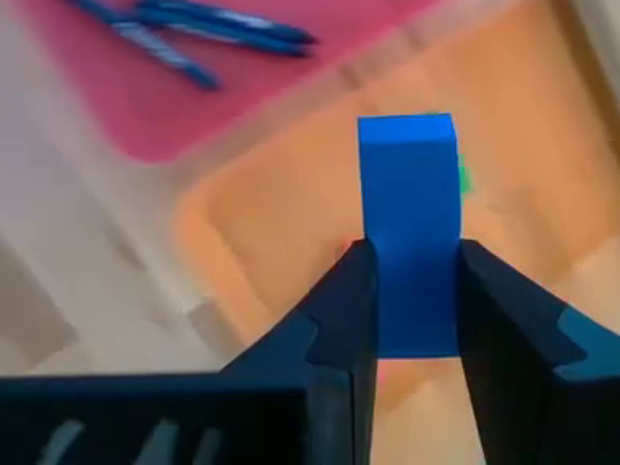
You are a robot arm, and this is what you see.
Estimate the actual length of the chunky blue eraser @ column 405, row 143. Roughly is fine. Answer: Approx. 0.05 m.
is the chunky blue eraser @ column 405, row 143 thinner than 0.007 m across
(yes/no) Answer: No.
